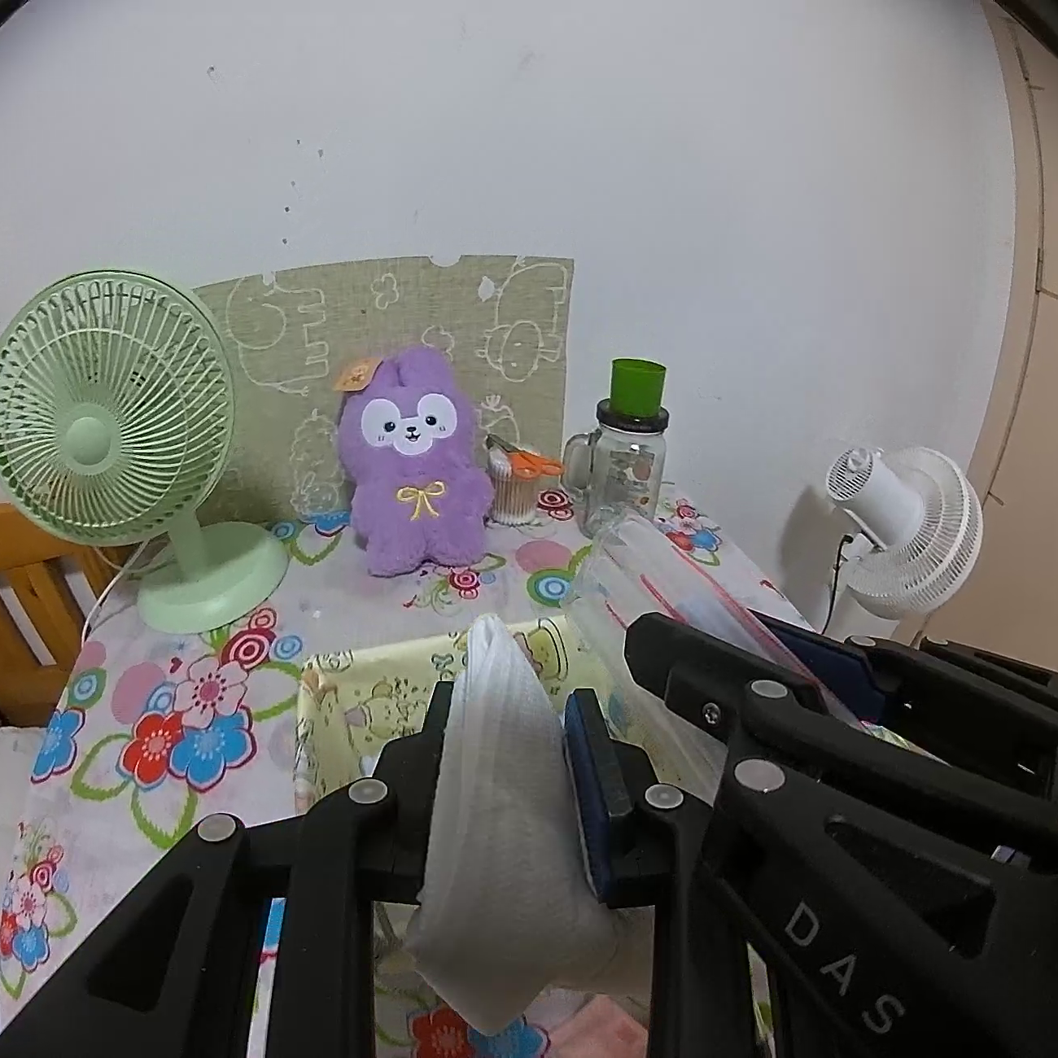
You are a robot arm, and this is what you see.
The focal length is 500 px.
If the green desk fan were pushed toward the left edge of the photo, would it get horizontally farther from the purple plush toy?
[1] no
[2] yes
2
Which direction would be a mistaken instruction for sliding from the green desk fan over to the purple plush toy in this image, left or right?
[1] right
[2] left
2
Would `dist(the purple plush toy) < dist(the green desk fan)` evaluate to true, with dist measured from the camera?
[1] yes
[2] no
2
